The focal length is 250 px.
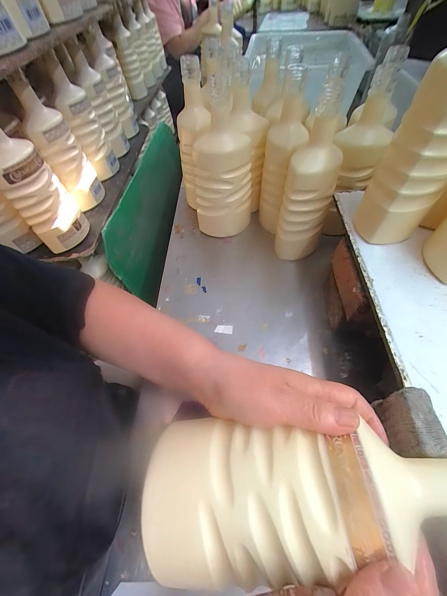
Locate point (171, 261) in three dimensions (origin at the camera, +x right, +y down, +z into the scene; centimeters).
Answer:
(-10.2, -7.2, 49.7)

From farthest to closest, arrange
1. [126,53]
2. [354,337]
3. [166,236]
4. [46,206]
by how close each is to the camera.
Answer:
[126,53], [166,236], [46,206], [354,337]

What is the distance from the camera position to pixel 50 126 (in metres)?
0.447

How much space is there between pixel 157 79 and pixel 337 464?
1.207 metres

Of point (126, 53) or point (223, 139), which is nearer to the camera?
point (223, 139)

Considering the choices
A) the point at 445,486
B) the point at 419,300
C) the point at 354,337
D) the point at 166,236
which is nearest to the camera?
the point at 445,486

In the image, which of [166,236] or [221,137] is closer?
[221,137]

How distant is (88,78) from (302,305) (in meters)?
0.654

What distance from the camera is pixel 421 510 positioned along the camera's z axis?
0.517 ft

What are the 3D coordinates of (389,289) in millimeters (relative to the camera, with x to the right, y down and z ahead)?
(188, -10, 286)

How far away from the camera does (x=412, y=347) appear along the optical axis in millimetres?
246

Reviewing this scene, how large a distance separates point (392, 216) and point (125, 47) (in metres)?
0.891

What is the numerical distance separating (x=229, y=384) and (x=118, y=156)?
71.1cm

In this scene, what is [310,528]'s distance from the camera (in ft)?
0.499

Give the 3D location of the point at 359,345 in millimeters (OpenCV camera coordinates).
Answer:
(200, 70, 372)

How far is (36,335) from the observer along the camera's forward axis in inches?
8.86

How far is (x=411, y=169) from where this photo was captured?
0.819ft

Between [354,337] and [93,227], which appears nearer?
[354,337]

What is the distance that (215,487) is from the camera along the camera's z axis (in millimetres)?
179

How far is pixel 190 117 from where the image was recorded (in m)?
0.433

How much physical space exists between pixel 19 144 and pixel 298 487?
56.1 centimetres

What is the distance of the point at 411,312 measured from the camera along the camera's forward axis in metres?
0.267

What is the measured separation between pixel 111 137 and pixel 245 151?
40.9cm
